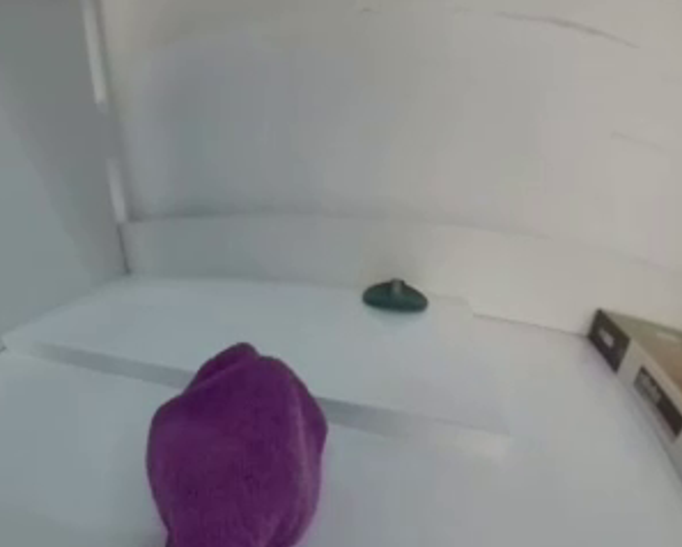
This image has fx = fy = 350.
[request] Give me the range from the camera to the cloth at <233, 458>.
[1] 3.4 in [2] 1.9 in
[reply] 1
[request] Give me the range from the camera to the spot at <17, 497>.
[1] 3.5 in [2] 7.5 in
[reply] 1
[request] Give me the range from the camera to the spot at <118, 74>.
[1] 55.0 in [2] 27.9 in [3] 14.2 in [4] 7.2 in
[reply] 3
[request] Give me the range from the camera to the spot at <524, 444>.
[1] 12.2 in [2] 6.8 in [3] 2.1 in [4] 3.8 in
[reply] 2
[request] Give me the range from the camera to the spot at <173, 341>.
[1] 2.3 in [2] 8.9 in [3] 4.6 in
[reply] 2
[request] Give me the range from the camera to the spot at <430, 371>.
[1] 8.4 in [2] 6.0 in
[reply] 1
